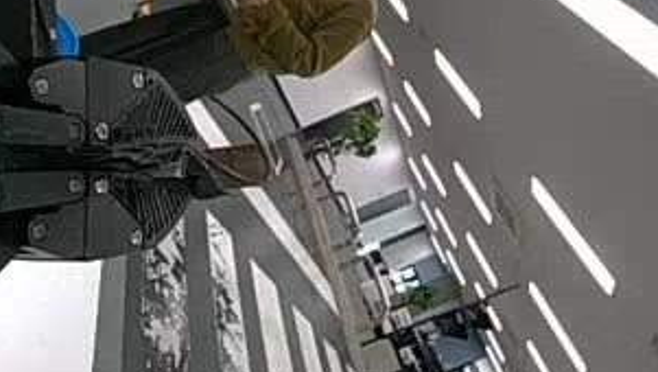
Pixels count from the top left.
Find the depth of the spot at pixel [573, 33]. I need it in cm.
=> 306.4
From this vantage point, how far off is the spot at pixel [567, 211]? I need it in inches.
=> 170.9
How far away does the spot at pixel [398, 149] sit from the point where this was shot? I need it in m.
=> 8.893
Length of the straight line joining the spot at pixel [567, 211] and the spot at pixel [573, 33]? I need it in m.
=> 1.875
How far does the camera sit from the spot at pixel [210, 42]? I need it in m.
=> 1.441
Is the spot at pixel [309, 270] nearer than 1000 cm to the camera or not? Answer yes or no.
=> Yes.
